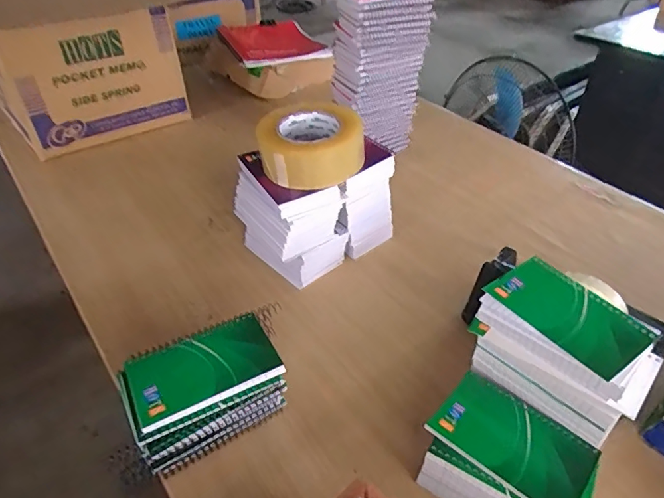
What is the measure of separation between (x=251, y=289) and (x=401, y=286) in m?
0.21

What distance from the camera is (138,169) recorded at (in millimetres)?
1114

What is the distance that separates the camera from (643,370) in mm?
408

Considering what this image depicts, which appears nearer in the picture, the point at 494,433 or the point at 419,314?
the point at 494,433

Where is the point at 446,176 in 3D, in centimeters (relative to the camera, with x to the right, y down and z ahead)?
(20.6, -12.9, 84.9)

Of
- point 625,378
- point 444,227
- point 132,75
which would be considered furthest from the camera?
point 132,75

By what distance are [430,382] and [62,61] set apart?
2.766ft

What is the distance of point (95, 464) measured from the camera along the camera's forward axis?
1.44 meters

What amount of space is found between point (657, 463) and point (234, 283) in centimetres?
54.5

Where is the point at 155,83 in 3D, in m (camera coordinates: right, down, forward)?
(-0.371, -0.350, 1.032)

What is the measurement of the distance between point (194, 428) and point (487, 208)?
56.9 cm

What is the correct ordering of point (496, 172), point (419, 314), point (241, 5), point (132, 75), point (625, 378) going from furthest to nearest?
point (241, 5)
point (132, 75)
point (496, 172)
point (419, 314)
point (625, 378)

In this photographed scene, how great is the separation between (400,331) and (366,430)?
15.0 cm

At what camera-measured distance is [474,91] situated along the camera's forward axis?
1.36 meters

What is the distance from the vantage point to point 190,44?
1.60 m

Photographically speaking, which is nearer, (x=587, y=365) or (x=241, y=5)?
(x=587, y=365)

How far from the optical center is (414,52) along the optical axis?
0.85 meters

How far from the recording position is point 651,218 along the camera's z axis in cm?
79.8

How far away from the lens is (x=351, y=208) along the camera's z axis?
0.65 m

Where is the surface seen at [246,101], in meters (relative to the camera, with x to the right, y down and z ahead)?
(-0.213, -0.370, 1.218)

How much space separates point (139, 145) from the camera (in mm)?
1080

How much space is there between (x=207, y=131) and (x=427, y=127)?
0.52m

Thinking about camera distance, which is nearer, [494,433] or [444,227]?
[494,433]
